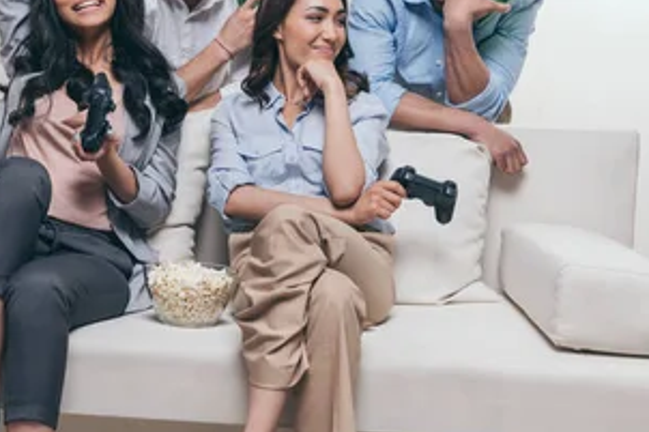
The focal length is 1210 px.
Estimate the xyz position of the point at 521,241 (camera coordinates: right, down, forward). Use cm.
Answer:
(34, 4, 217)

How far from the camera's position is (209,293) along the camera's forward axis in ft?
6.18

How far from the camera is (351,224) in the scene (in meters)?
2.02

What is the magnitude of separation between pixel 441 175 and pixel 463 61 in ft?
0.77

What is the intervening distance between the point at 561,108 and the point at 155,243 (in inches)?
55.4

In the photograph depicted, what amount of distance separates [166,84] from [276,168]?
0.86ft

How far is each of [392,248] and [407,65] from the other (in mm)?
539

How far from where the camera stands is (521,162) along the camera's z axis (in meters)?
2.31

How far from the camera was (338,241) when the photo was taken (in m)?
1.88

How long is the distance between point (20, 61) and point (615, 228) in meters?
1.14

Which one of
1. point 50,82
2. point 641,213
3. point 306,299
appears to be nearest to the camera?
point 306,299

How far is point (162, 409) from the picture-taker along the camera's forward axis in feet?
5.82

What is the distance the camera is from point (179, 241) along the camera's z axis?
2.17 m

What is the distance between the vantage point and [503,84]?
8.07 ft

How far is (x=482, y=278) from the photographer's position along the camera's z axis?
2339 millimetres

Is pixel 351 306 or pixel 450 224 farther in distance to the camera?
pixel 450 224

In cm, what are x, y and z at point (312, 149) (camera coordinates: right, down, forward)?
(-2, -12, 210)

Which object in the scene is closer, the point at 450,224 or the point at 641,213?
the point at 450,224

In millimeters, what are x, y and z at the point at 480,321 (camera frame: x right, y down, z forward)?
(258, 176, 2056)

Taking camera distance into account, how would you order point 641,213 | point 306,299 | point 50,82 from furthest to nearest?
point 641,213
point 50,82
point 306,299

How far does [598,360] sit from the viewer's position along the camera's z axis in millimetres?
1834

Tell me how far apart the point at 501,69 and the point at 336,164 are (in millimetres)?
611

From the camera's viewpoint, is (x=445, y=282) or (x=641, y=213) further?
(x=641, y=213)
